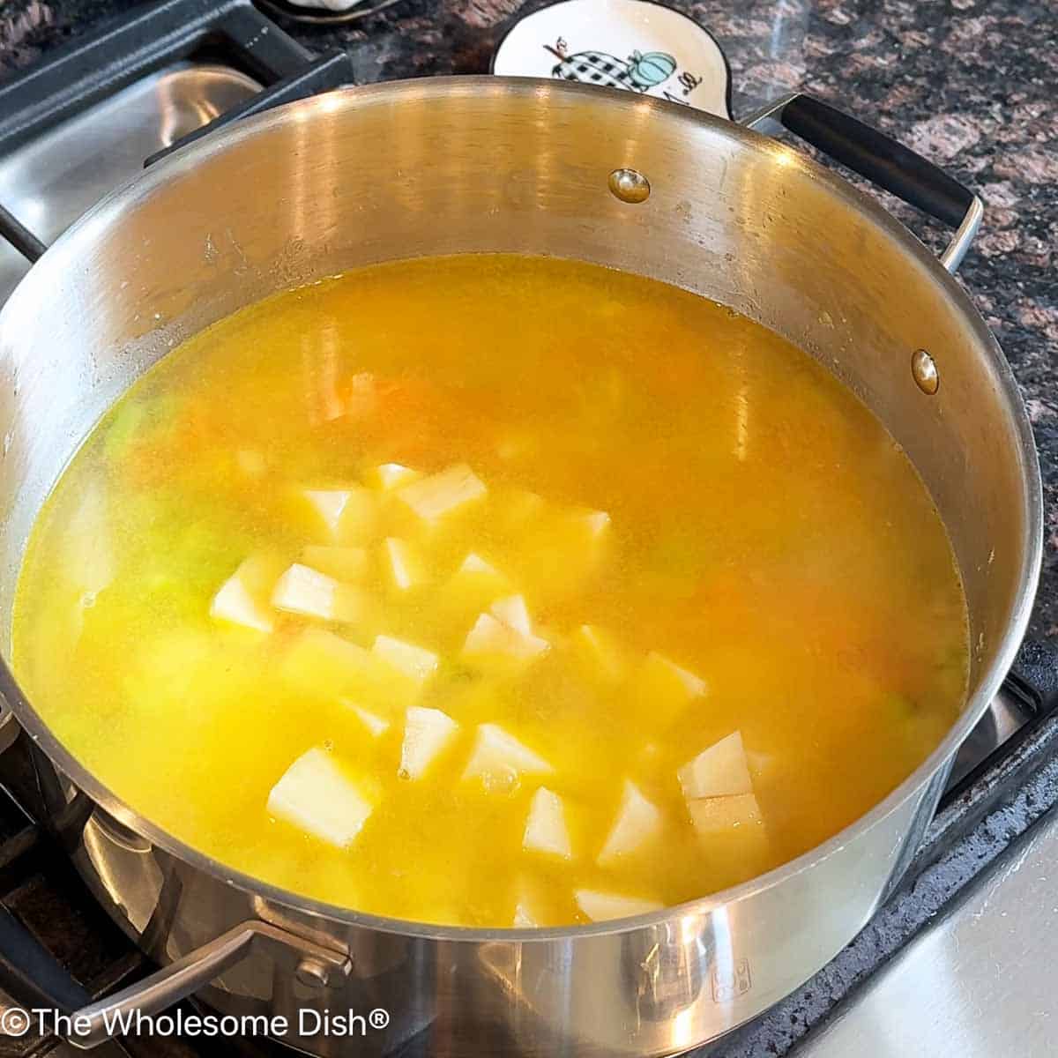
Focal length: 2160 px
How far is the yellow broth from me, looking through this camera?
[A] 701 mm
[B] 209 mm
[C] 382 mm
A
The pot side handle at pixel (879, 164) is how far from the camera?
[A] 408 mm
[B] 1193 mm
[C] 698 mm
[D] 2038 mm
C
Roughly how far is the pot side handle at pixel (879, 164) from the yellow broth at pixel (561, 522) in the actual scene?
[A] 155 mm
[B] 108 mm
A
I want to know how far pixel (562, 364) is from the camera.
[A] 749 mm
[B] 436 mm
[C] 1286 mm
A
camera to pixel (393, 345) distance pls
[A] 752 mm
[B] 478 mm
[C] 1185 mm
A
I want to know how far pixel (289, 240) is from pixel (195, 182).
[A] 27 mm
[B] 120 mm
[C] 255 mm
[D] 57 mm
D
distance from pixel (393, 345) to pixel (562, 364)?
[A] 26 mm
[B] 39 mm
[C] 59 mm
[D] 89 mm
C
Checking: how far is pixel (289, 240) from my camera right now?
[A] 493 mm
[B] 217 mm
[C] 744 mm
[D] 327 mm
C
